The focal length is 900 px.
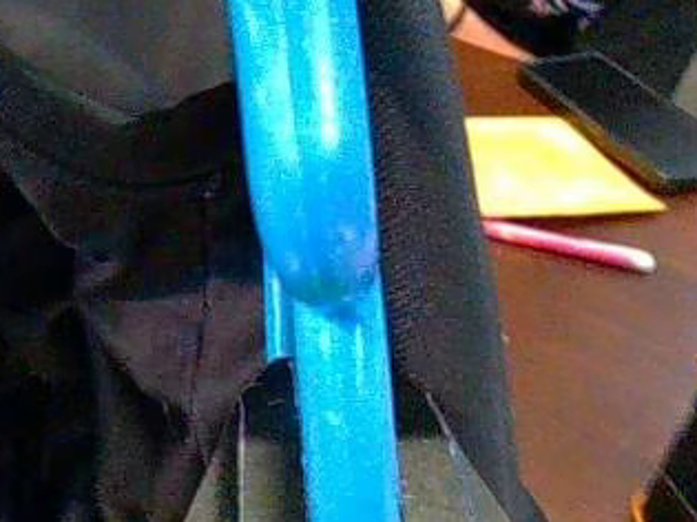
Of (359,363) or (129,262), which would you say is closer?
(359,363)

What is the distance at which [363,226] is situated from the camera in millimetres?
61

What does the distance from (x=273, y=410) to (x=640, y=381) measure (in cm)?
41.1

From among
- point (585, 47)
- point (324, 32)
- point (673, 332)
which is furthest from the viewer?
point (585, 47)

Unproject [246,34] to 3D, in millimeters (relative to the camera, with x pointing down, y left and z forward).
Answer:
(-16, 7, 60)

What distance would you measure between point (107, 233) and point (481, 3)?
86.1cm

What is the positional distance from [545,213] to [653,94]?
21.9cm

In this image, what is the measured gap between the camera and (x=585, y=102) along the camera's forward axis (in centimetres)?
68.9

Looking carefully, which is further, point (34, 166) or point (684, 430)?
point (684, 430)

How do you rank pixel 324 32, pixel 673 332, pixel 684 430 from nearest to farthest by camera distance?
1. pixel 324 32
2. pixel 684 430
3. pixel 673 332

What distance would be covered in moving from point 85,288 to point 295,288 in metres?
0.08

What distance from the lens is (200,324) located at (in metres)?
0.13

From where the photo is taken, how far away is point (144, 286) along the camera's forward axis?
0.13 meters

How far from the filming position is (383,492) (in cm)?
6.4

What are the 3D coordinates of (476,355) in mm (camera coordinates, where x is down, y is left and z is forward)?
(11, -15, 110)

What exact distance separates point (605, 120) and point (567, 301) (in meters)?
0.21

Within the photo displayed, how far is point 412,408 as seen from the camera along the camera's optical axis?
0.09 metres

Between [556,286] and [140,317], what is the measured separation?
16.35 inches

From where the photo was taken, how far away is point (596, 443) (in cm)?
42.7

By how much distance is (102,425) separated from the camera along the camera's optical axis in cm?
16.3

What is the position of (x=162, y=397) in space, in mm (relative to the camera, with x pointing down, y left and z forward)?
(20, 28, 133)

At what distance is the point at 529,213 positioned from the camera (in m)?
0.56
